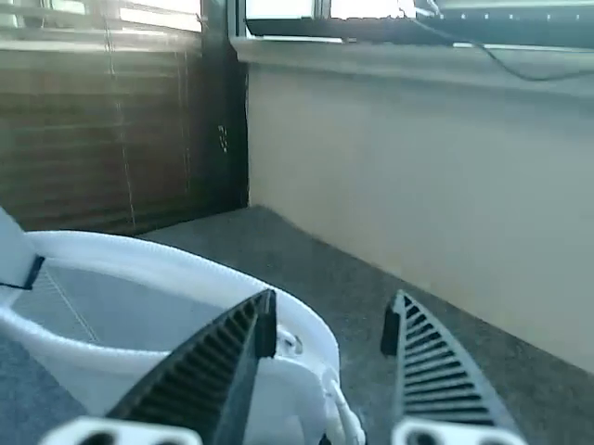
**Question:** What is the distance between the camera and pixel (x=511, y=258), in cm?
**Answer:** ~40.6 cm

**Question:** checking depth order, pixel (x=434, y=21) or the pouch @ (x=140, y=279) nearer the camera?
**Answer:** the pouch @ (x=140, y=279)

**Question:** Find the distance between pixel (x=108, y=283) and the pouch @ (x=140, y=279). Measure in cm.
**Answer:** ~1.5 cm

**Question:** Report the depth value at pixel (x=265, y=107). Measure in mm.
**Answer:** ~621 mm

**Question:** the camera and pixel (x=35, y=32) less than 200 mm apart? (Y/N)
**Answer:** N

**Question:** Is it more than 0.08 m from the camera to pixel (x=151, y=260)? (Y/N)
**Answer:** Y

